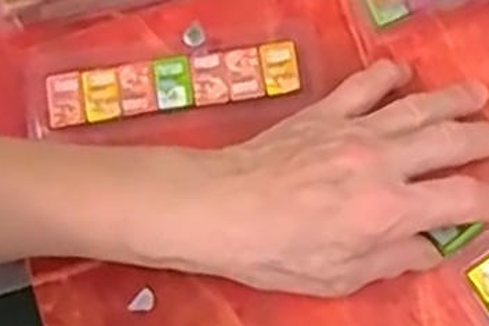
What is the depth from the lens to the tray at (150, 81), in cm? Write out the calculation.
Edges: (40, 104), (299, 63)
Real span across the view ≈ 12.6 cm
Apparent span = √((299 − 40)² + (104 − 63)²) = 262 px
Focal length ≈ 920 px
Depth = focal length × real span / apparent span = 920 × 12.6 / 262 = 44.2 cm
